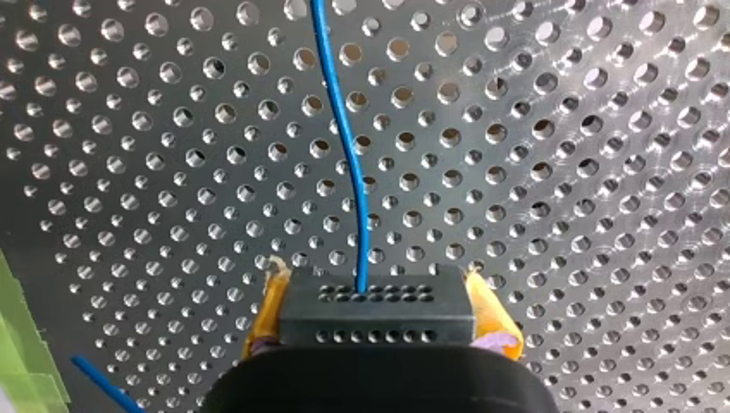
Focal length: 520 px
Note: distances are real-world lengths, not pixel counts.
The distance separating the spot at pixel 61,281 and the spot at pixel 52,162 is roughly 7.4 cm.
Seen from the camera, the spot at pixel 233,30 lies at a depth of 21.8 cm.
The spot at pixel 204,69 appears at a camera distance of 22.6 cm.
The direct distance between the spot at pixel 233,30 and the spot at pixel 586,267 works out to 19.9 cm.
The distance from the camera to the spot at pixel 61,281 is 29.0 cm.
